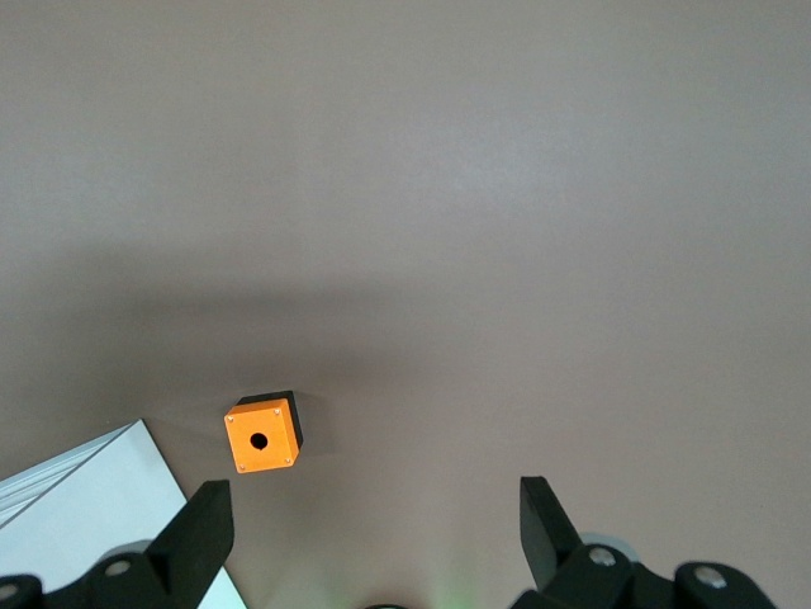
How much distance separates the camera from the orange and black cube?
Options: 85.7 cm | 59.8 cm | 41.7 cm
59.8 cm
